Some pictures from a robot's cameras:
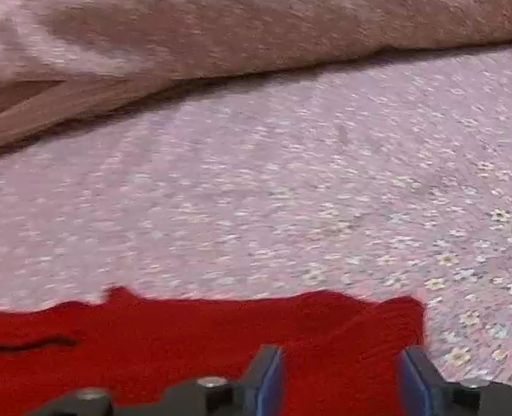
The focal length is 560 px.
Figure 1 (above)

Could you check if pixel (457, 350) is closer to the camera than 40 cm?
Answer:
Yep
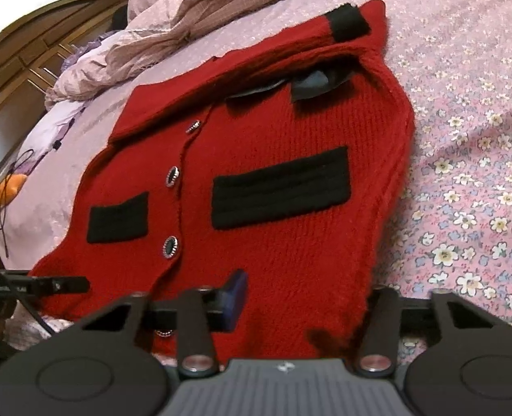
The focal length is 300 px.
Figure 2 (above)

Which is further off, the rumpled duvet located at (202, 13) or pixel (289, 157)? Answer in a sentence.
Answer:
The rumpled duvet located at (202, 13) is the farther one.
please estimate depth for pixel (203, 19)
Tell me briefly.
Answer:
Somewhere near 70.6 cm.
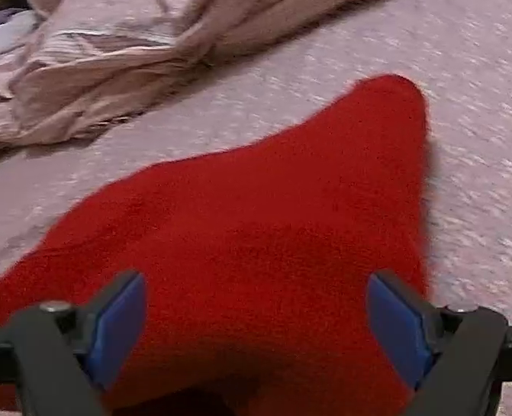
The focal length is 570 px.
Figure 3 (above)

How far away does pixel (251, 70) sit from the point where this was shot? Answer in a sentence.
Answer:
The depth is 65.2 cm.
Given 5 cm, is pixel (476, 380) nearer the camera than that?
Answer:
Nope
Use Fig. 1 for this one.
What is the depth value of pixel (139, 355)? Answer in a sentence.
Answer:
It's 25.6 cm away.
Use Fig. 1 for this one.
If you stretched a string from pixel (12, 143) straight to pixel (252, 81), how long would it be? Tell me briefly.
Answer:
~29.0 cm
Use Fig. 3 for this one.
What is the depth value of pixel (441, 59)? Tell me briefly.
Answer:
About 46.1 cm from the camera.
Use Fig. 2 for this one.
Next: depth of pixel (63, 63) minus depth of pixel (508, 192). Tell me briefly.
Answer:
By about 114.3 cm.
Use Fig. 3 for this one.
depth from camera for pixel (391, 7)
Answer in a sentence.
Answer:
Pixel (391, 7) sits about 59.8 cm away.
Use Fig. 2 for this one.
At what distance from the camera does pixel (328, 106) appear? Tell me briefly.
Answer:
About 23.7 cm from the camera.
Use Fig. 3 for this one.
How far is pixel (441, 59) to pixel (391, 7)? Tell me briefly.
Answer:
roughly 16.9 cm
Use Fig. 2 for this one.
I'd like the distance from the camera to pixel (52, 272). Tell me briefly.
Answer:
30.9 cm from the camera.
